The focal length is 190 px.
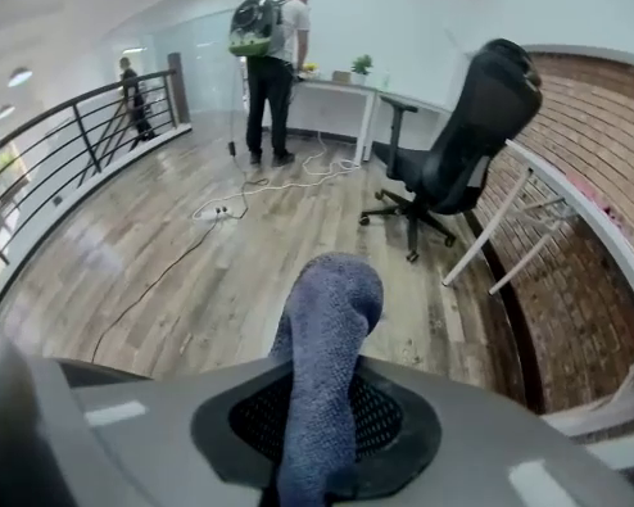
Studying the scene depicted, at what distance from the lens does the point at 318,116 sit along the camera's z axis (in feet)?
7.12

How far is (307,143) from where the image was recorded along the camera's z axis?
86.66 inches

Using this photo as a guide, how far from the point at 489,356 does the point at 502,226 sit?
82.8cm

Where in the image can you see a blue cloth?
(329, 344)

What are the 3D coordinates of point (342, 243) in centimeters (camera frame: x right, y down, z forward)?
(14.0, -5.8, 107.1)

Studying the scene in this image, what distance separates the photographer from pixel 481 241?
66.0cm

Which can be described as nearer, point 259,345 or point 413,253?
point 259,345

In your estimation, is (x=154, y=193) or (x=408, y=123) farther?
(x=408, y=123)

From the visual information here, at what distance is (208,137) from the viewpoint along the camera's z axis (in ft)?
7.90

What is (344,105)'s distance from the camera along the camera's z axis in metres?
2.01

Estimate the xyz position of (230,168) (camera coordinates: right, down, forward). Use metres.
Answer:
(-0.818, -0.803, 1.670)

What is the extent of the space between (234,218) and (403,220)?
3.717ft

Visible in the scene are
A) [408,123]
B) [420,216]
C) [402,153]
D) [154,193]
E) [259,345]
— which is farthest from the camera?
[408,123]

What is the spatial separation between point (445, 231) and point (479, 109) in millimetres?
751

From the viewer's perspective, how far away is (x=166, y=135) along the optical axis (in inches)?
93.60

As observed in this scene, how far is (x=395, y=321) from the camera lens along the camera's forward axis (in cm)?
75.6

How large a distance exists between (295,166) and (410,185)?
1.21 metres

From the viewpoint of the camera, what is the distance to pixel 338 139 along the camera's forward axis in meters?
2.31
